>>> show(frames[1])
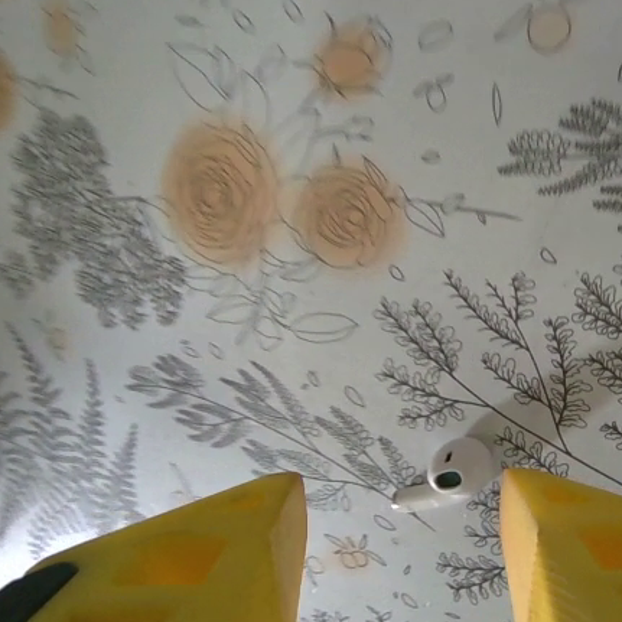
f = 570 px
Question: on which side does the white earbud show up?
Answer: Right.

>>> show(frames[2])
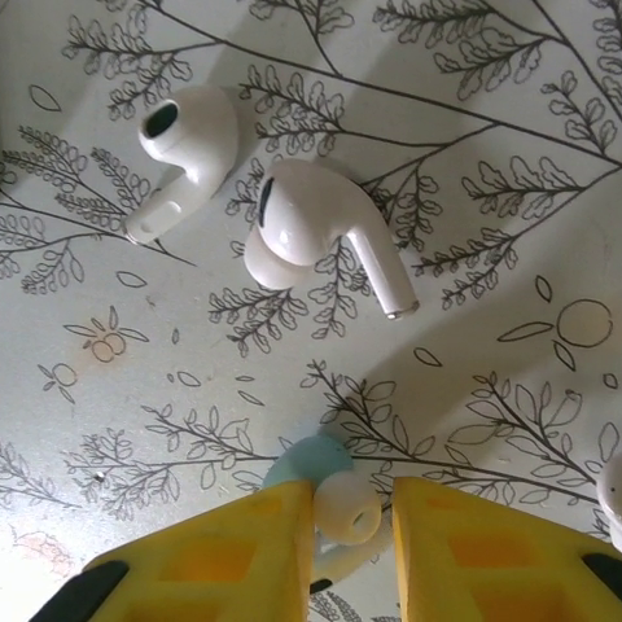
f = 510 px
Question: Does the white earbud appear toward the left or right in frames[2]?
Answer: Left.

